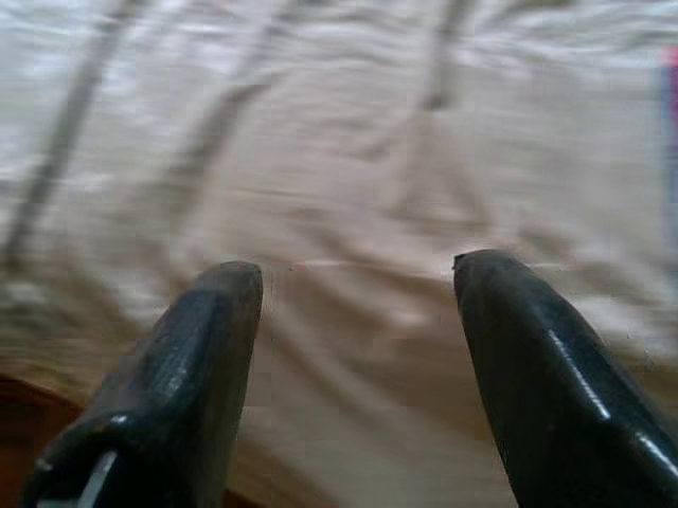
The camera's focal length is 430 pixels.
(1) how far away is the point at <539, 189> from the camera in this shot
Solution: It's about 30.7 centimeters away.
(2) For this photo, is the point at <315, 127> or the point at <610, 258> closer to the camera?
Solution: Going with the point at <610, 258>.
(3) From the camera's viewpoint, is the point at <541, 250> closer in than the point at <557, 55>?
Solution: Yep
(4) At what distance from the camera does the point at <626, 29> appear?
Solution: 34.9 centimeters.
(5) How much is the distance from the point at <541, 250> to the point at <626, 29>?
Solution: 21.9 centimeters
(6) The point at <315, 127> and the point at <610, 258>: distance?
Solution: About 23.8 centimeters, straight-line.
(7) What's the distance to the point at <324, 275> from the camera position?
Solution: It's about 31.1 centimeters away.
